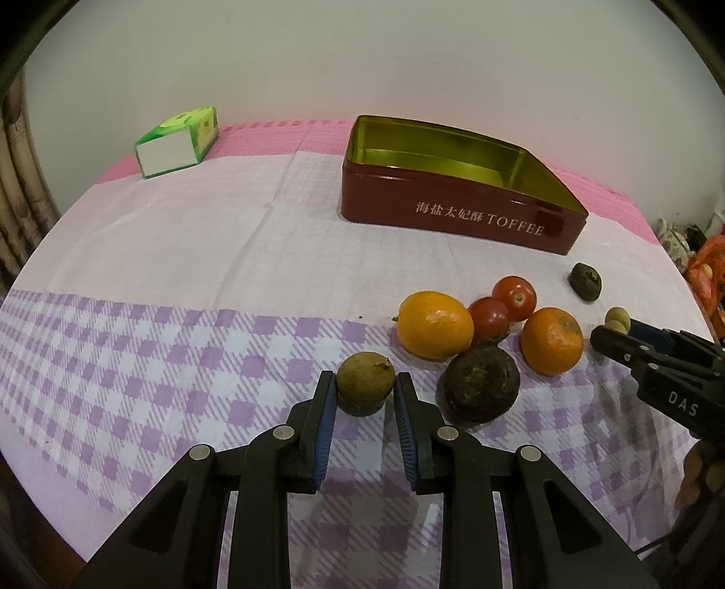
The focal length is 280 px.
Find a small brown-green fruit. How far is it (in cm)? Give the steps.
Pixel: (365, 383)
Edge pixels: (336, 384), (393, 384)
Size in the image = 393 - 336 = 57 px
Actual size ≈ 2.3 cm
Distance from the camera = focal length * actual size / size in the image = 280 * 2.3 / 57 = 11.3 cm
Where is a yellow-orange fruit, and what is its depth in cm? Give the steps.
Pixel: (435, 324)
Edge pixels: (397, 316), (473, 337)
Size in the image = sqrt((473 - 397)^2 + (337 - 316)^2) = 79 px
Actual size ≈ 3.9 cm
Distance from the camera = focal length * actual size / size in the image = 280 * 3.9 / 79 = 13.8 cm
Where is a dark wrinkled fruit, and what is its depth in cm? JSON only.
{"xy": [481, 389], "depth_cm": 11.2}
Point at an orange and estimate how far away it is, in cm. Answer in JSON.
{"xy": [551, 340], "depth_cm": 12.6}
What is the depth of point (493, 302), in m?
0.14
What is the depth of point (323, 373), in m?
0.11
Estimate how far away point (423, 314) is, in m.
0.13
